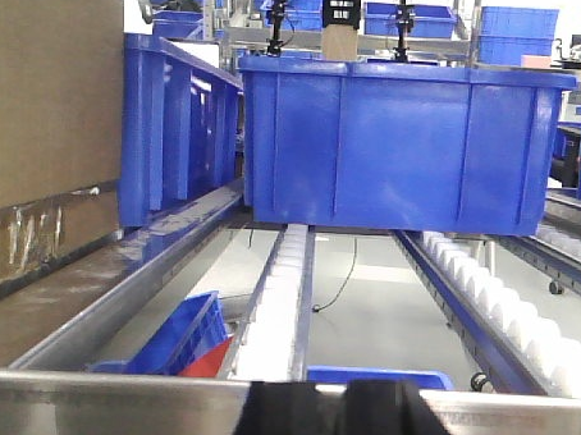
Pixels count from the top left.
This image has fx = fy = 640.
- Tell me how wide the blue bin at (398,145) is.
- 17.3 centimeters
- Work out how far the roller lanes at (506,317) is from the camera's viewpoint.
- 39.5 centimeters
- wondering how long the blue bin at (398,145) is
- 32.5 centimeters
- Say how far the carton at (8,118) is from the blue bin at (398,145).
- 40.7 centimeters
